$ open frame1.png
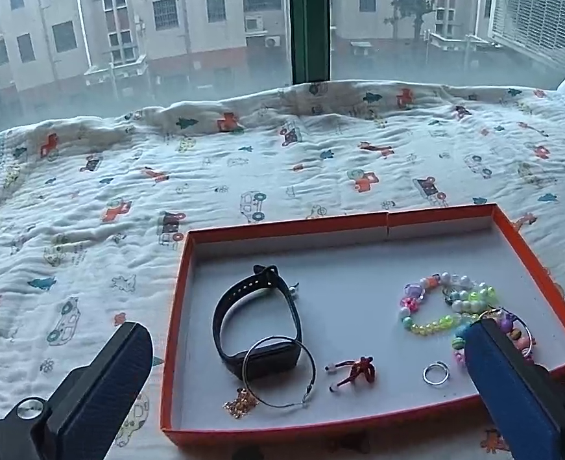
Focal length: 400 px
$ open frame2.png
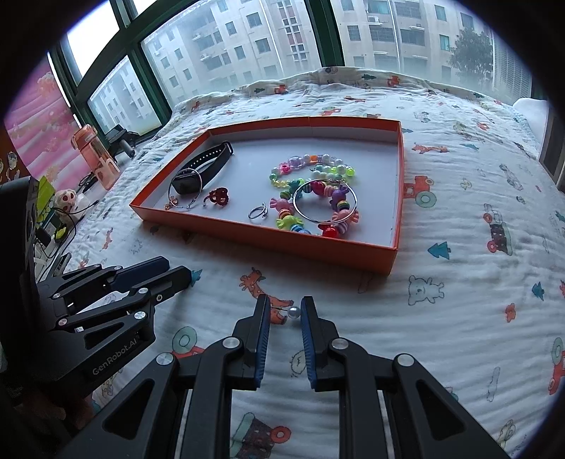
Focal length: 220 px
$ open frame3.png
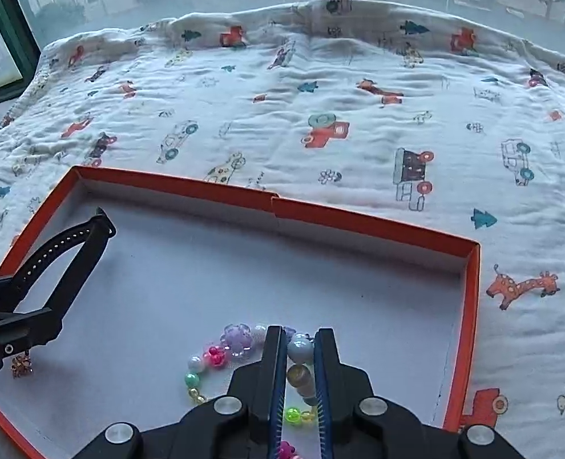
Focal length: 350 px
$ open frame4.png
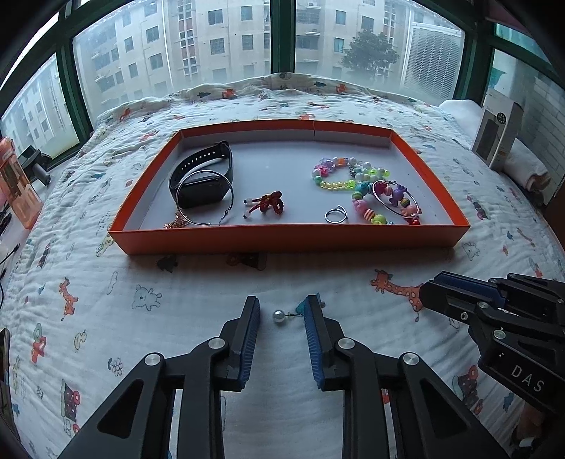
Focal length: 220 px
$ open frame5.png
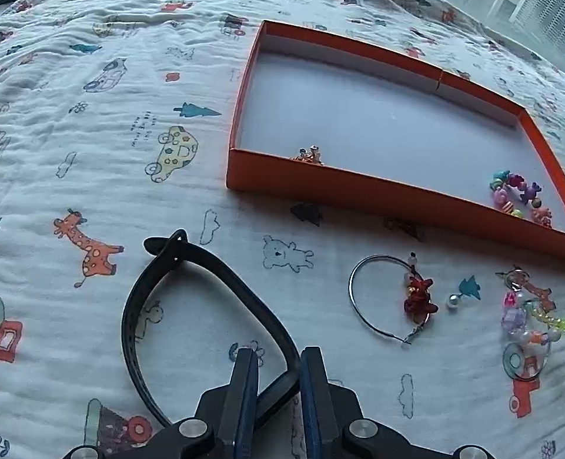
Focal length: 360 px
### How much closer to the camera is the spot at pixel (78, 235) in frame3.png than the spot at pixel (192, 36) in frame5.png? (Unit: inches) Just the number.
3.9

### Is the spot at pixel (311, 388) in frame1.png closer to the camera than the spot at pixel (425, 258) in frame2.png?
No

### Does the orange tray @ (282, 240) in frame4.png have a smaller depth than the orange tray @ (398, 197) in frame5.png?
Yes

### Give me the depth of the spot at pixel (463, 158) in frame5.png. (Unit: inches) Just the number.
11.0

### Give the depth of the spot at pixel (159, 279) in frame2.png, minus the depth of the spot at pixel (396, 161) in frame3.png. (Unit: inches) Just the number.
-4.2

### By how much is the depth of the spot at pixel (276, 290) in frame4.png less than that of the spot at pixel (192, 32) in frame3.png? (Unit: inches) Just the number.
10.5

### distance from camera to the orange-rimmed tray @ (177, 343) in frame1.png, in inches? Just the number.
11.0

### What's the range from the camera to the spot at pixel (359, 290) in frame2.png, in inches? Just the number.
5.1

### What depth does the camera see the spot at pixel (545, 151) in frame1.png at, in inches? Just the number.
19.1

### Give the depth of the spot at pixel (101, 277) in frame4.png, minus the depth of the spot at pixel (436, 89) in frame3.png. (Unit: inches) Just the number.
-6.0

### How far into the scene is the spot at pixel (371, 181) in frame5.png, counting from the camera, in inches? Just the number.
7.6

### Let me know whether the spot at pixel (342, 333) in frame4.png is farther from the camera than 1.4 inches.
Yes

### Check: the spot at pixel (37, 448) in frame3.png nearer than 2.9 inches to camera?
No

